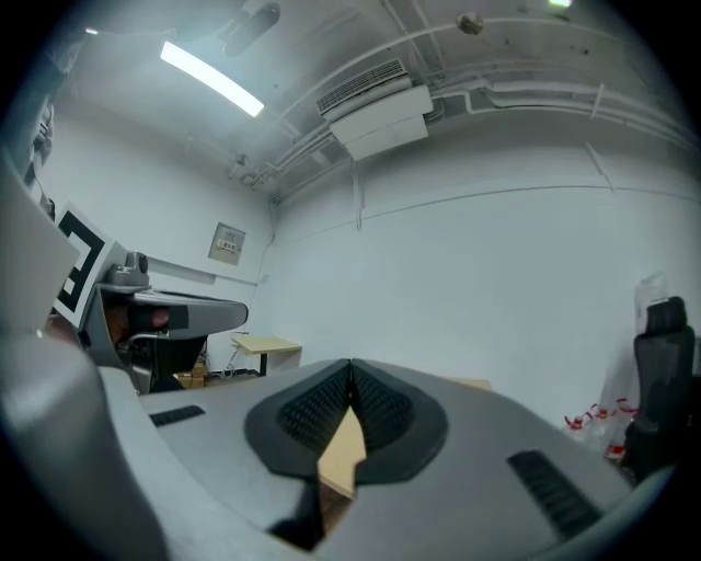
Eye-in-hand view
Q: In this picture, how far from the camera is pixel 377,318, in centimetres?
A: 118.7 cm.
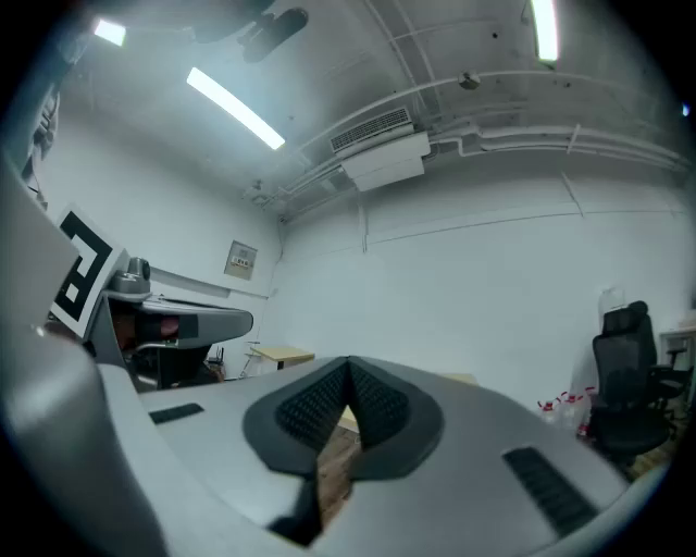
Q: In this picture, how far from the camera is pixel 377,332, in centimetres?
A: 145.3 cm.
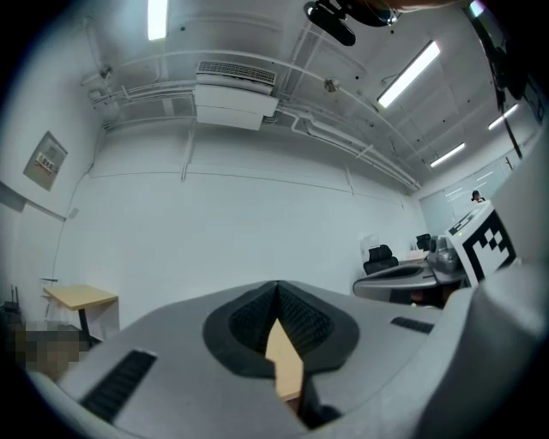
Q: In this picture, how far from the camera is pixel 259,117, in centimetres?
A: 122.9 cm.
